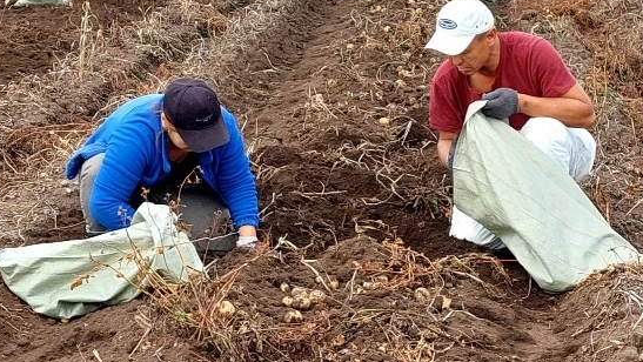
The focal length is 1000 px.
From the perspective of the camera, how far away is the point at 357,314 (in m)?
3.37

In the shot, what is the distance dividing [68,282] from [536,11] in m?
5.51

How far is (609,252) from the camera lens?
3728mm

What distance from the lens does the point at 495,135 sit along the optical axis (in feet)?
12.4

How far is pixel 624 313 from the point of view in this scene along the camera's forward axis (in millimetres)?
3387

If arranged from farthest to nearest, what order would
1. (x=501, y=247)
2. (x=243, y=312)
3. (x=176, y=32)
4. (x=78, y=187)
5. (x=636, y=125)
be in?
1. (x=176, y=32)
2. (x=636, y=125)
3. (x=78, y=187)
4. (x=501, y=247)
5. (x=243, y=312)

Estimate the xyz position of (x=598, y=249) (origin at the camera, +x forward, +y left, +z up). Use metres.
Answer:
(3.74, -1.05, -0.26)

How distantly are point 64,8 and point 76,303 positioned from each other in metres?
5.30

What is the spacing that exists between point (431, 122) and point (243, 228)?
900 mm

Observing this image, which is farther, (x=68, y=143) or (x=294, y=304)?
(x=68, y=143)

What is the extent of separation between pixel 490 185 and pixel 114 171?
4.54 ft

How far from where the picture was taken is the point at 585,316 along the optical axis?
11.5 feet

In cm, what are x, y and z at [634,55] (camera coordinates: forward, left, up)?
(695, -222, 88)

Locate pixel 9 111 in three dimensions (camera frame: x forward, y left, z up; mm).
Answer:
(6022, 1835, 416)

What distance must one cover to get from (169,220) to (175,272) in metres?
0.19

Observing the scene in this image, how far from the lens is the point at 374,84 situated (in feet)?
20.4

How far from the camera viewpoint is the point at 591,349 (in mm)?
3311

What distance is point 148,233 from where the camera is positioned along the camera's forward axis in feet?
11.9

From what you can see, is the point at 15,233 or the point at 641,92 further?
the point at 641,92

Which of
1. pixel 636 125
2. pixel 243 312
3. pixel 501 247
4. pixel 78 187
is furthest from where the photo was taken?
pixel 636 125

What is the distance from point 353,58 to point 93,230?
3.27m

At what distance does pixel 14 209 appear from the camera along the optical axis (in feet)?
14.9
